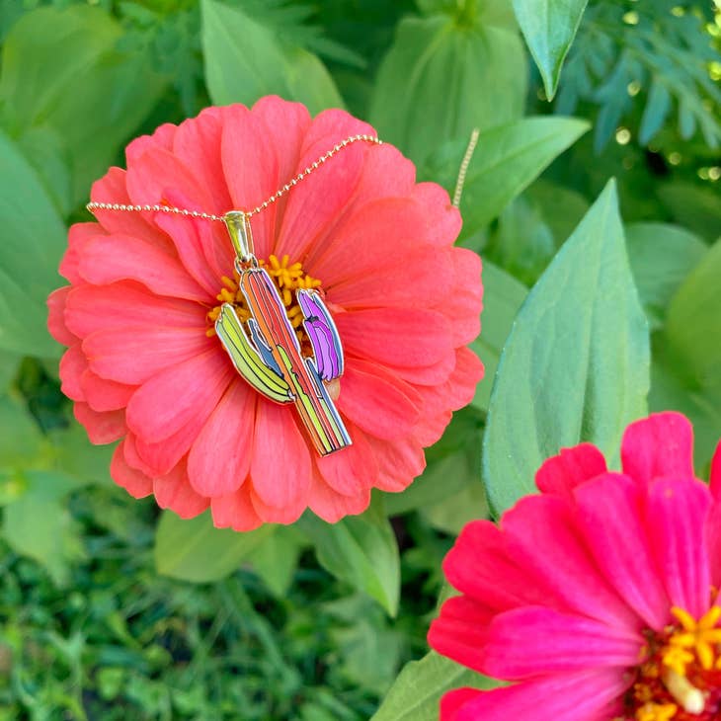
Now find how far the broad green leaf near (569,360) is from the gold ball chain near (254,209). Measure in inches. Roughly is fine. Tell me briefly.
Around 2 inches.
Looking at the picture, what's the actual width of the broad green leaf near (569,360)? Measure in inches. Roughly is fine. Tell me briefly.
Roughly 1 inch.
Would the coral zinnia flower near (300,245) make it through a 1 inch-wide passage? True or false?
false
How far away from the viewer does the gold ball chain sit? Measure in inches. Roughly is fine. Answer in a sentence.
The gold ball chain sits about 8 inches away.
